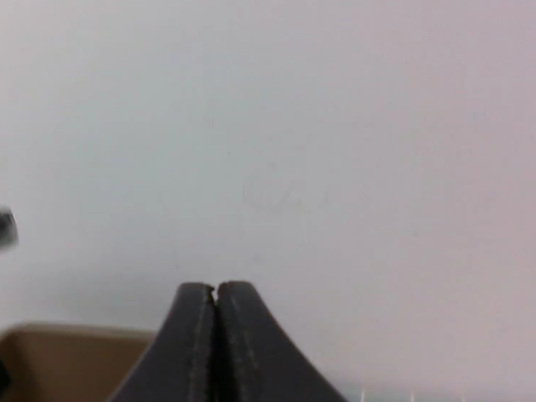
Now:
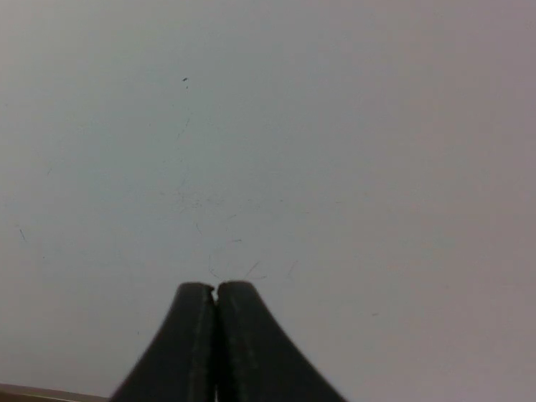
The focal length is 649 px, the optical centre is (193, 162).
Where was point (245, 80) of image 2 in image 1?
out of view
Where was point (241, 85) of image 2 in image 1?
out of view
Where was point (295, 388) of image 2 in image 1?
on the gripper
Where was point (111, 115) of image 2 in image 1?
[134, 28]
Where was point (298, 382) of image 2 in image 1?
on the gripper
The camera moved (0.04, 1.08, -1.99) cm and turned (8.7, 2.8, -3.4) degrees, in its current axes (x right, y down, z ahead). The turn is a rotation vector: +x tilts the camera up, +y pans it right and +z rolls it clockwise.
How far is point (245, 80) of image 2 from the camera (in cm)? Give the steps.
Same point in image 1: out of view, so can't triangulate
Estimated depth ≈ 62.3 cm
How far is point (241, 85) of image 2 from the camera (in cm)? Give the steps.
Same point in image 1: out of view, so can't triangulate
Estimated depth ≈ 62.4 cm
